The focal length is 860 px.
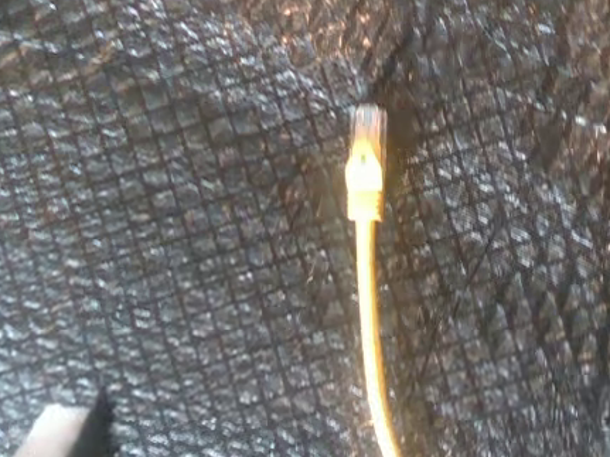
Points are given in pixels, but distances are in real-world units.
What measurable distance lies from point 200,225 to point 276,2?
81 mm

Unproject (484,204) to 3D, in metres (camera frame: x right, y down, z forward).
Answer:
(0.061, -0.008, 0.291)

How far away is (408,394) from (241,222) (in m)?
0.084

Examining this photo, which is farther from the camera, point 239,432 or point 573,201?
point 239,432

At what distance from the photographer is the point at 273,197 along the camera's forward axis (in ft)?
0.987

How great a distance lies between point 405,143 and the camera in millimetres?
292

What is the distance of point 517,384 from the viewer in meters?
0.296

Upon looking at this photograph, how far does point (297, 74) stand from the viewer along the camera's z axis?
0.294m

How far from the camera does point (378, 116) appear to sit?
289mm

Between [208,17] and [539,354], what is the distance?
161mm

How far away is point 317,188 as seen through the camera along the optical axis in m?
0.299

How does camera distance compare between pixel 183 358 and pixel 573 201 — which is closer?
pixel 573 201

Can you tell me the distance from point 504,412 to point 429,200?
0.078 metres

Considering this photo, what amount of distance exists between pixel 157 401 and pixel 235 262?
0.057 m

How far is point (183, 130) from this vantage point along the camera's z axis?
0.302 metres

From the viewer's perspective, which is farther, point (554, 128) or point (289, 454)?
point (289, 454)

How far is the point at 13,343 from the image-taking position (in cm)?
31.6

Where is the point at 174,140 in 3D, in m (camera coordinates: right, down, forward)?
(-0.045, -0.030, 0.302)

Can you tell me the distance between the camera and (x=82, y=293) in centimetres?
31.2

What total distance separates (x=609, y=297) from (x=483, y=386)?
0.053 meters

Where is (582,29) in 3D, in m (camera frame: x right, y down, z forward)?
(0.091, -0.066, 0.279)
